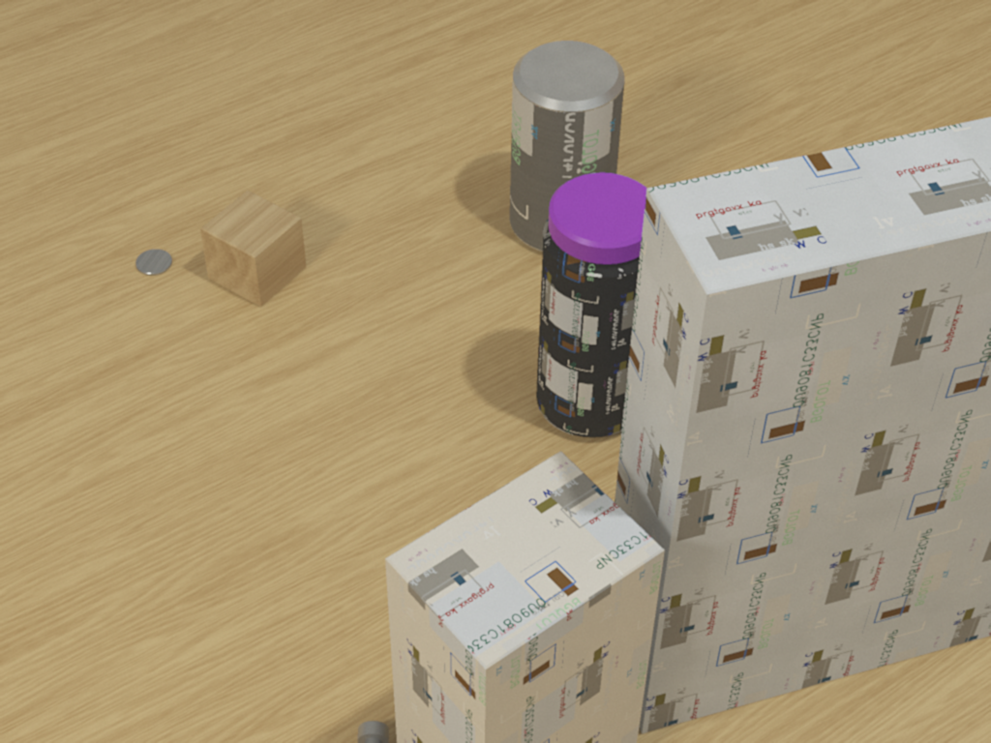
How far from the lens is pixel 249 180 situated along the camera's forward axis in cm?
109.7

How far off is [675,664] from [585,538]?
127mm

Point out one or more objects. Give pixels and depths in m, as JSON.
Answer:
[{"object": "jar", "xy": [588, 302], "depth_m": 0.865}, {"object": "can", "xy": [560, 127], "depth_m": 0.972}]

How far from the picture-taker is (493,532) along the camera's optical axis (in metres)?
0.688

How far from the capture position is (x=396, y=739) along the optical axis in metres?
0.820

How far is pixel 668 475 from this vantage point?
0.688 metres

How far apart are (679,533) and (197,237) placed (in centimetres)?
47.1

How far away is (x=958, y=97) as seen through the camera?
116.4cm

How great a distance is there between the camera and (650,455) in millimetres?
705

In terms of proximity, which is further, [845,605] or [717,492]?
[845,605]

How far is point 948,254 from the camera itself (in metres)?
0.623

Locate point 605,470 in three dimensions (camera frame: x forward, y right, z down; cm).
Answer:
(93.5, 6.2, 5.6)

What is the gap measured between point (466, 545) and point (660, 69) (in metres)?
0.588

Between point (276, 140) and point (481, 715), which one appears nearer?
point (481, 715)

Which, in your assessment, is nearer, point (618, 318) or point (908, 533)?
point (908, 533)

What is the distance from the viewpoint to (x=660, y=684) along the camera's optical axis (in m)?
0.792

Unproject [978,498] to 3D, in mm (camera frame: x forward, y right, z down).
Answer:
(759, 220, 58)

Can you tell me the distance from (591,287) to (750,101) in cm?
35.8
